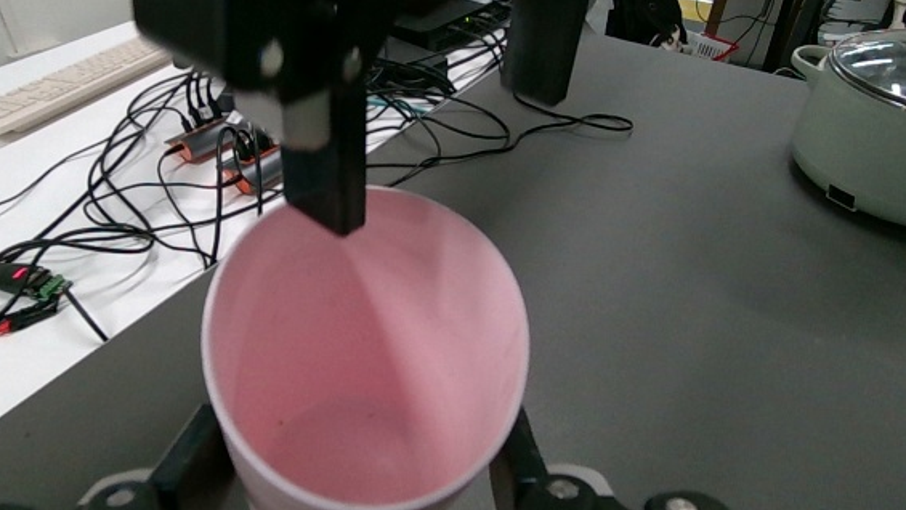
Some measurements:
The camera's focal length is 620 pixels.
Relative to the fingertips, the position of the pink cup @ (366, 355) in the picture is higher.
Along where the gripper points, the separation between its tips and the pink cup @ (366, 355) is 2.1 cm.
